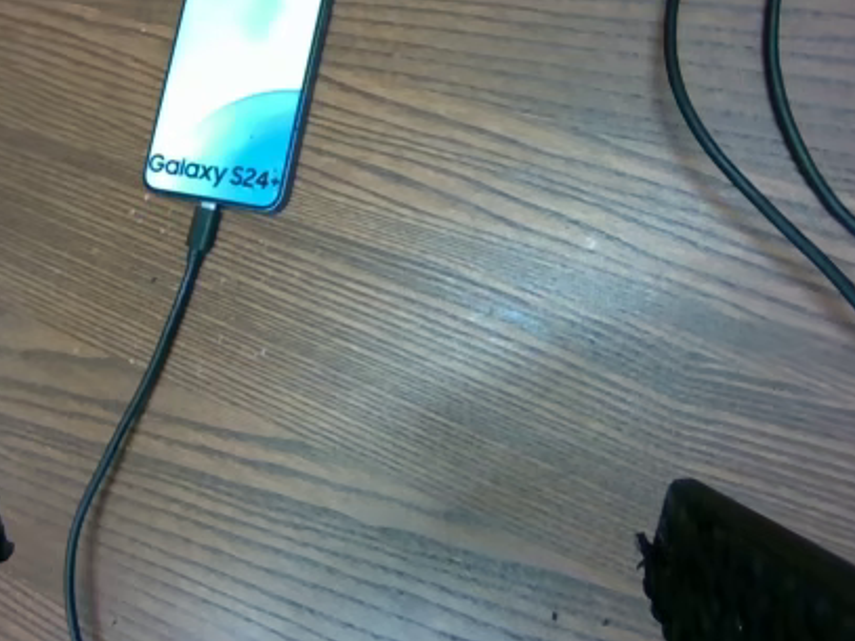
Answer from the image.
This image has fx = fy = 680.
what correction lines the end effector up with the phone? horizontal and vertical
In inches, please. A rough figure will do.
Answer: left: 2 / up: 0
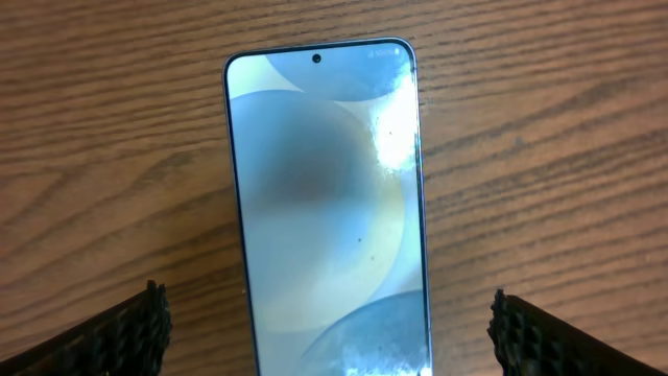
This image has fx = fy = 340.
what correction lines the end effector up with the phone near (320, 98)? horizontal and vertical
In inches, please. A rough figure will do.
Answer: left: 0 / up: 2
